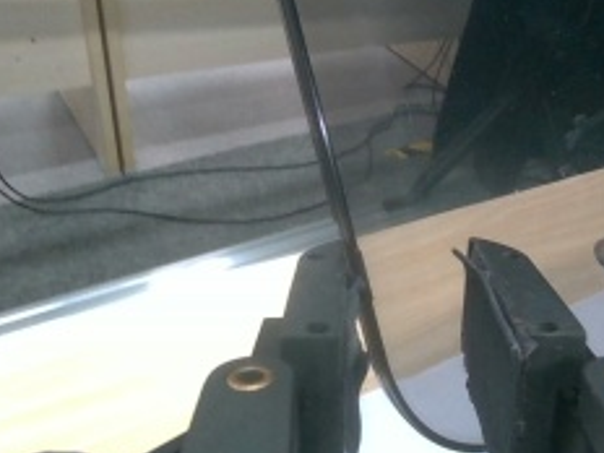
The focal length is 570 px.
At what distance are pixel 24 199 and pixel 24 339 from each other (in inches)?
46.55

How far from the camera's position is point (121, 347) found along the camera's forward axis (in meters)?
0.252

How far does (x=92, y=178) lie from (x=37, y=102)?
1.159 feet

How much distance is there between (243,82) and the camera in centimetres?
183.0

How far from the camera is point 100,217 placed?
1302 mm

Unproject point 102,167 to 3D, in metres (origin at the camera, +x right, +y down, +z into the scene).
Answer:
(-0.480, -0.141, 1.428)

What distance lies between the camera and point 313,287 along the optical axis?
0.301 ft

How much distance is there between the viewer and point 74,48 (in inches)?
46.46

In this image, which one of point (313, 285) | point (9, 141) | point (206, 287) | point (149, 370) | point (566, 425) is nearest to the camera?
point (566, 425)

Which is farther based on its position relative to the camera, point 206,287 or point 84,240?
point 84,240

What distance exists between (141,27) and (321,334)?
50.15 inches

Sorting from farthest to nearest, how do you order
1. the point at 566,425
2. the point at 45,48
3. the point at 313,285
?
the point at 45,48, the point at 313,285, the point at 566,425

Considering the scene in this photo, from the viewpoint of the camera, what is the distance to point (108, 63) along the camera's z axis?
4.056ft

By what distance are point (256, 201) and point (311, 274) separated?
1335 millimetres

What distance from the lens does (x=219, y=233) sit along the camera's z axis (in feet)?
4.322

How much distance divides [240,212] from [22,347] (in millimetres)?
1134

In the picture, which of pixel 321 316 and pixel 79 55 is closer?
pixel 321 316

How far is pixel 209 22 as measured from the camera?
4.239ft

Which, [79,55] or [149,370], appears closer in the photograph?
[149,370]

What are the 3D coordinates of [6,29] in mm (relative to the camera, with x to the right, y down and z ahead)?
(-535, -357, 1092)

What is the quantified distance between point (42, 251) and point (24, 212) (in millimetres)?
138

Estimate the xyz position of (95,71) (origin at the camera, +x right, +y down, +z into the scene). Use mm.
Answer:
(-426, -321, 1229)

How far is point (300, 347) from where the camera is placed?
7.7cm
